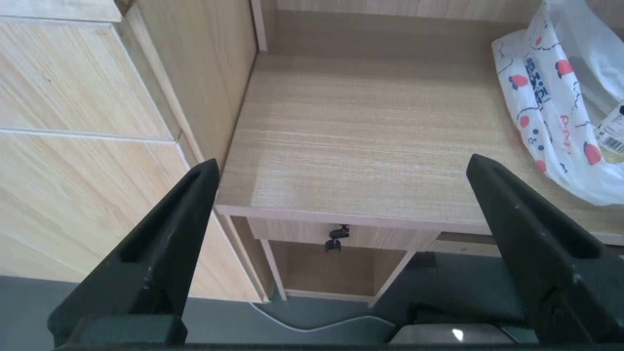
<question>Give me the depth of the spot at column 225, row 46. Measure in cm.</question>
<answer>42.9</answer>
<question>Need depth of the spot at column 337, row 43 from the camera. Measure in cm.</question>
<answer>60.9</answer>
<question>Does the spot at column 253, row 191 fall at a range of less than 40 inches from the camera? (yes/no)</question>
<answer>yes</answer>
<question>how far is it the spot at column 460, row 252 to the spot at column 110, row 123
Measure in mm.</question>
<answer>534</answer>
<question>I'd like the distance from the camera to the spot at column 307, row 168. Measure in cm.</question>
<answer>45.1</answer>
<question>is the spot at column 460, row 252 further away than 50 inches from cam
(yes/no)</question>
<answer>no</answer>
